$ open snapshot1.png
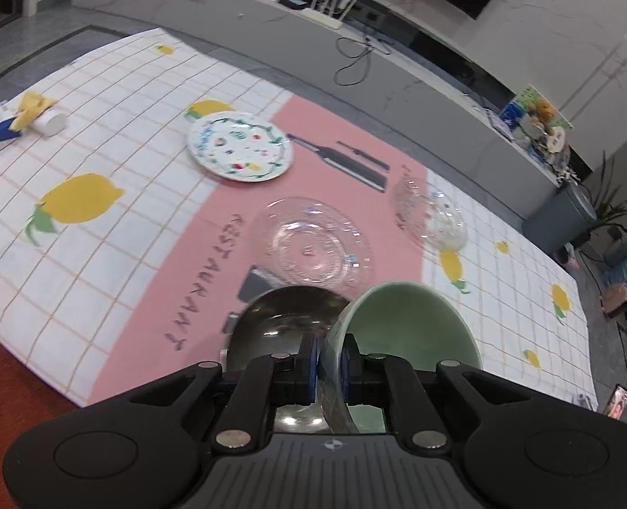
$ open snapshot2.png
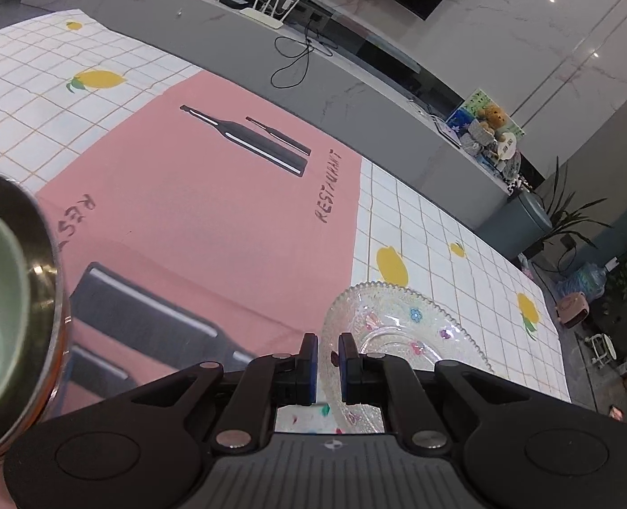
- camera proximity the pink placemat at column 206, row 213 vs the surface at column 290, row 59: the pink placemat at column 206, row 213
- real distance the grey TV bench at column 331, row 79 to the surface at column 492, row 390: 56.3 inches
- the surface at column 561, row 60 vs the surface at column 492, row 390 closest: the surface at column 492, row 390
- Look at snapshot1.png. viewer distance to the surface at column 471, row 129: 54.5 inches
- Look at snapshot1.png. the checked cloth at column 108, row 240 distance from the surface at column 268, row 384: 11.6 inches
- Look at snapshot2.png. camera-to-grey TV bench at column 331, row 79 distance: 50.3 inches
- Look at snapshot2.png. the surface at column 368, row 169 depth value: 20.0 inches
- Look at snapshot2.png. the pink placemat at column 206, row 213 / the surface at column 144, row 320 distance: 4.6 inches
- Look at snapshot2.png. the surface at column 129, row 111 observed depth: 12.1 inches
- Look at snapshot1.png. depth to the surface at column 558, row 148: 54.9 inches
